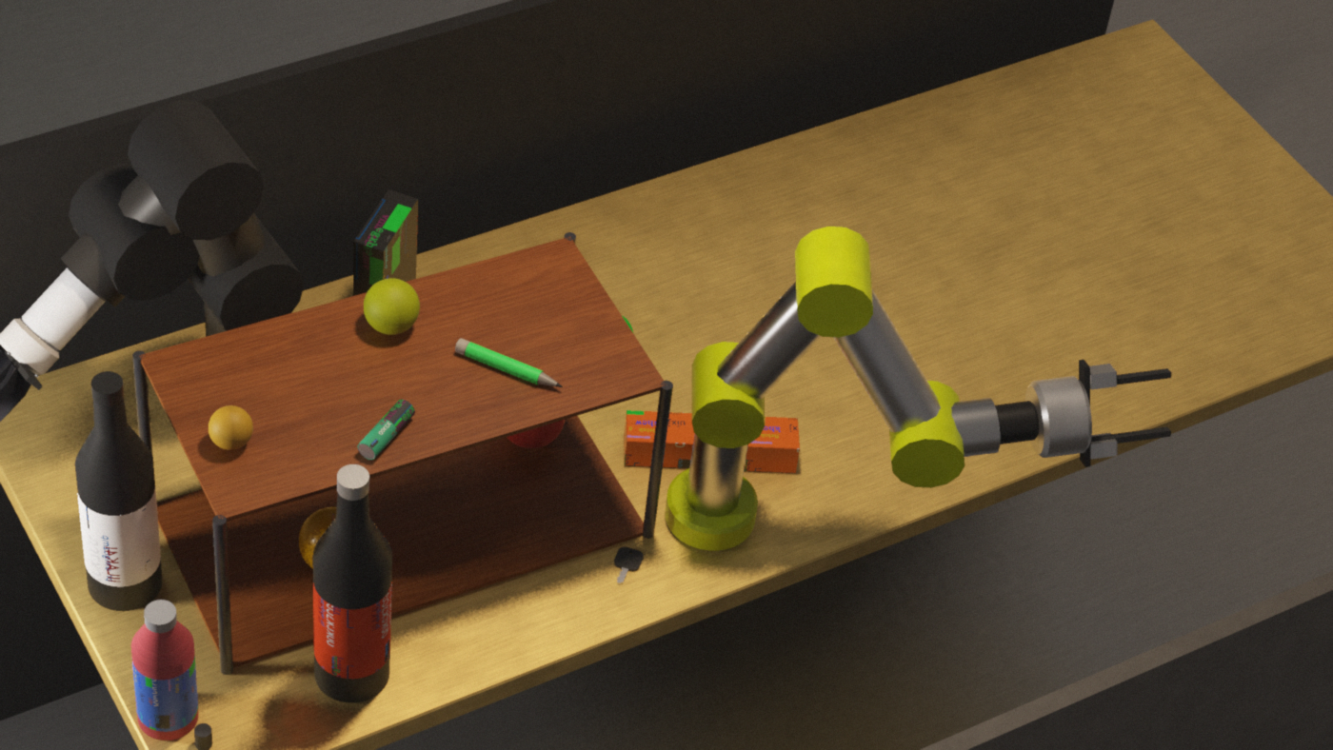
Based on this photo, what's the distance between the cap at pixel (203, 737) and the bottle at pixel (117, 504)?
approx 0.24 meters

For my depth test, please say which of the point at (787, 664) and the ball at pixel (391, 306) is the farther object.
The more distant is the point at (787, 664).

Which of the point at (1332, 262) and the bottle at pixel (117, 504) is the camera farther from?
It would be the point at (1332, 262).

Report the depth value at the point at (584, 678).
About 3.67 meters.

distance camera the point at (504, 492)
Looks like 2.94 meters.

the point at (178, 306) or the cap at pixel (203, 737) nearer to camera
The cap at pixel (203, 737), by the look of it.

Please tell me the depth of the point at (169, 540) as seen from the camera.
It's 2.86 meters away.

